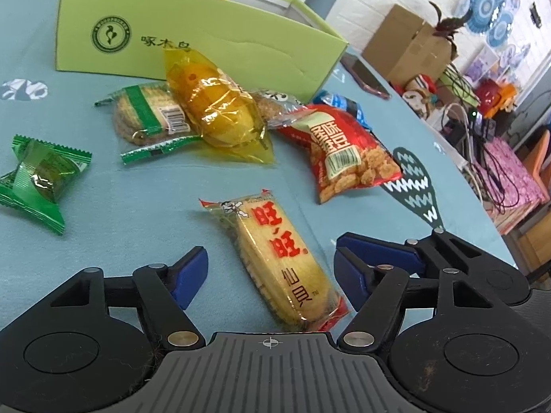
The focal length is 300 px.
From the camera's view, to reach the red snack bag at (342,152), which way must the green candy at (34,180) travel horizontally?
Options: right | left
right
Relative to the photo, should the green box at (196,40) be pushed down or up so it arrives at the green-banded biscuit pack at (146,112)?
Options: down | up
down
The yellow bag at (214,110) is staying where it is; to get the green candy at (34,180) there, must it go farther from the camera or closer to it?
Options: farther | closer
farther
